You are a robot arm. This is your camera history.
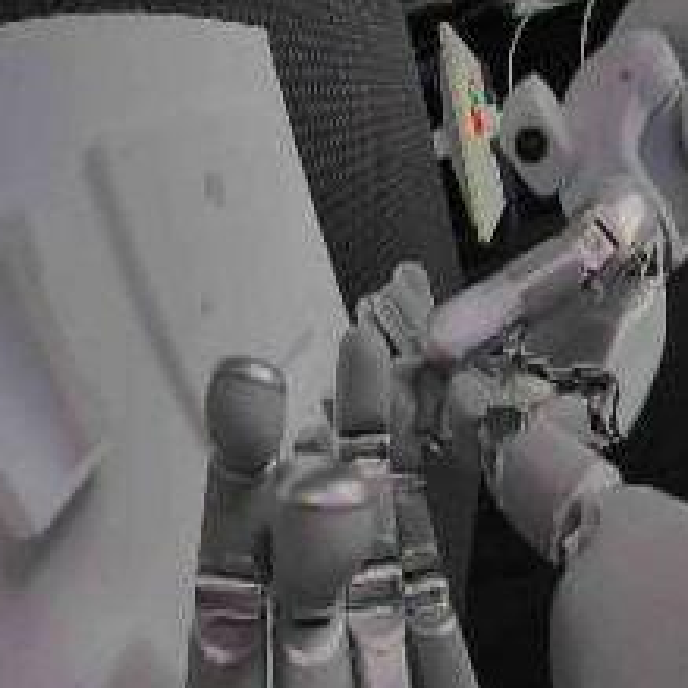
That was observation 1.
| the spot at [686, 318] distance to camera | 127 centimetres. |
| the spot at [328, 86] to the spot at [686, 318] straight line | 159 centimetres. |
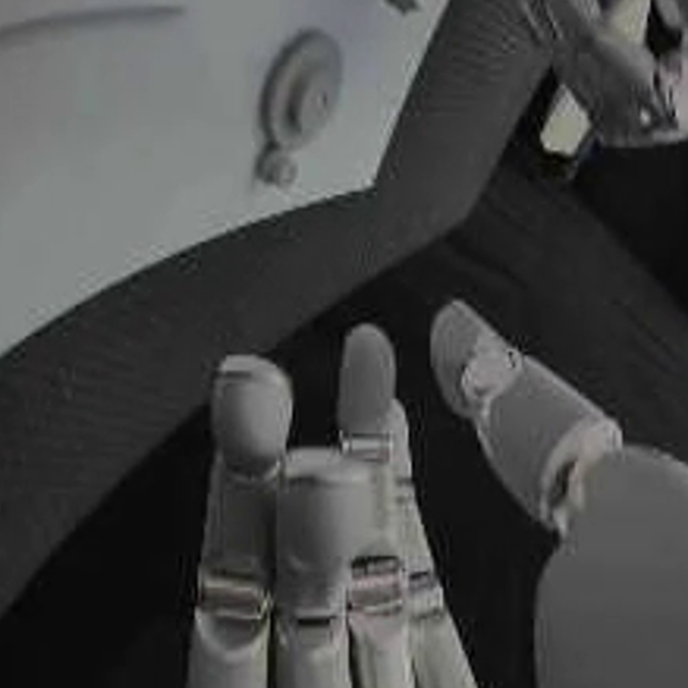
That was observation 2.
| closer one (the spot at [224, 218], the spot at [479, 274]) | The spot at [224, 218]. |
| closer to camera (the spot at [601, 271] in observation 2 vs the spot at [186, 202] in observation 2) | The spot at [186, 202] in observation 2. |
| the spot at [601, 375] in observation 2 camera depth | 137 centimetres. |
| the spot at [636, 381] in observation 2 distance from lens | 146 centimetres. |
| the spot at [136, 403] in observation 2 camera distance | 29 centimetres. |
